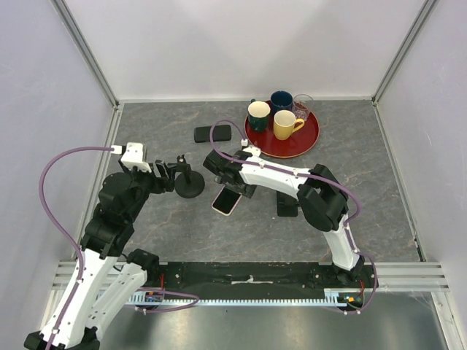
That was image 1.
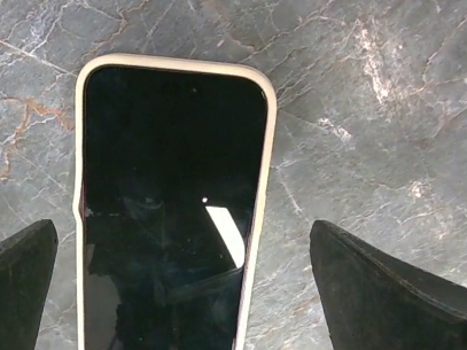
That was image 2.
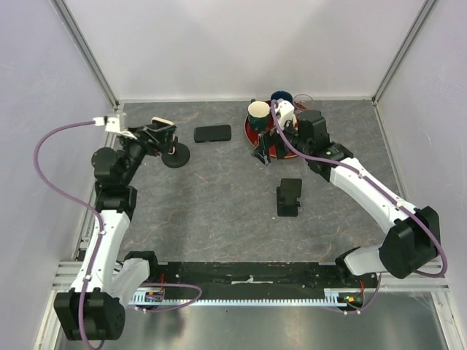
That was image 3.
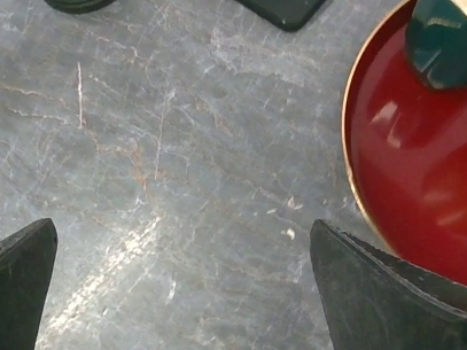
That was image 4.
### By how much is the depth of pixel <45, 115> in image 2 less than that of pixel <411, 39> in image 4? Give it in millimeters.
174 mm

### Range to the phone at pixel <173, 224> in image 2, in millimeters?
Approx. 180 mm

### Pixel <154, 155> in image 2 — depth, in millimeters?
Approx. 171 mm

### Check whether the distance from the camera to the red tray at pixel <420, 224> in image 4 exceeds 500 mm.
No

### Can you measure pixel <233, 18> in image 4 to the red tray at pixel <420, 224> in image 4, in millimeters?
Approx. 241 mm

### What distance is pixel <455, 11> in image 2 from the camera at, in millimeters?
Approx. 161 mm

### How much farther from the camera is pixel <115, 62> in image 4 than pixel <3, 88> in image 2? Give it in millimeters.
244 mm

